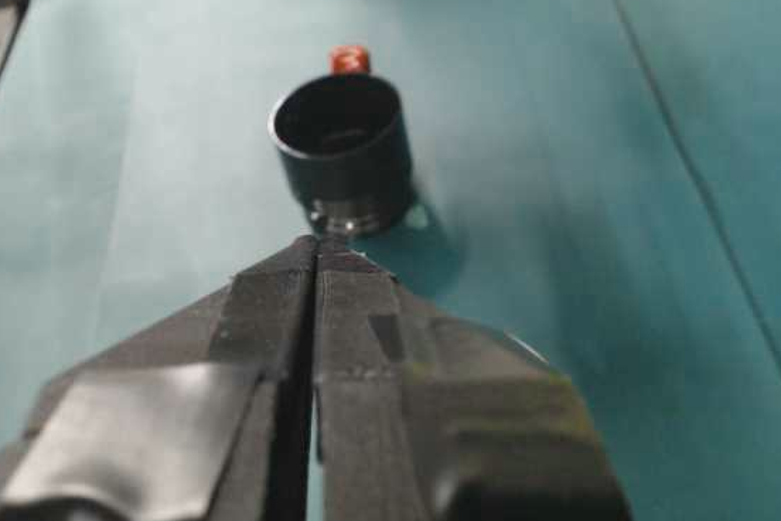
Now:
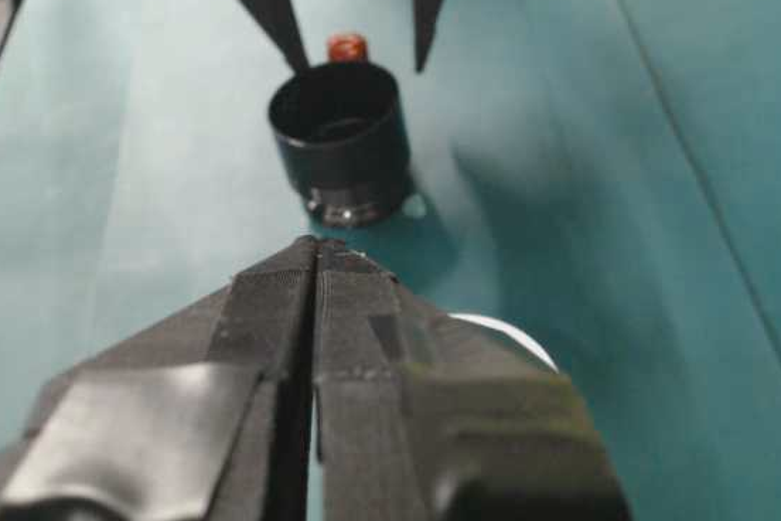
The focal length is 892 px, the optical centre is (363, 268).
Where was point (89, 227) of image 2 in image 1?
[92, 238]
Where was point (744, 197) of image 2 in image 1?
[745, 208]
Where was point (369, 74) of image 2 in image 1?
[372, 86]
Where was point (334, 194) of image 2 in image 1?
[336, 205]
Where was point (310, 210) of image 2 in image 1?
[313, 221]
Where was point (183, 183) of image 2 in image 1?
[185, 194]
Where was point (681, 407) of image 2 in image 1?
[682, 418]
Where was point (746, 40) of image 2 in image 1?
[746, 52]
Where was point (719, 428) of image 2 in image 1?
[720, 439]
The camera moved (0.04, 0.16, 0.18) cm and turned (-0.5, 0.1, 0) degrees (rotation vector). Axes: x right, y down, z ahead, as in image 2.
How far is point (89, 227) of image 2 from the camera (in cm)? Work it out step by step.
In image 1: (92, 238)
Lens distortion: small
Without the rotation = (92, 238) rotated by (0.5, -0.1, 0) degrees = (90, 230)
Shift in y = 230 - 227 = 3 px, too small to triangulate
Depth ~ 53.8 cm
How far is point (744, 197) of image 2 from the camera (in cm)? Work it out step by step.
In image 1: (745, 208)
Lens distortion: small
Without the rotation = (745, 208) rotated by (0.5, -0.1, 0) degrees = (743, 200)
Shift in y = 200 - 197 = 3 px, too small to triangulate
Depth ~ 45.4 cm
